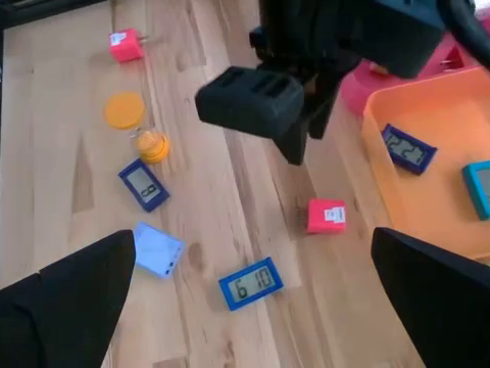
Which is closer to the gripper's fingertips, the red block located at (326, 210) or the orange tray located at (473, 117)? Answer in a sentence.
That's the red block.
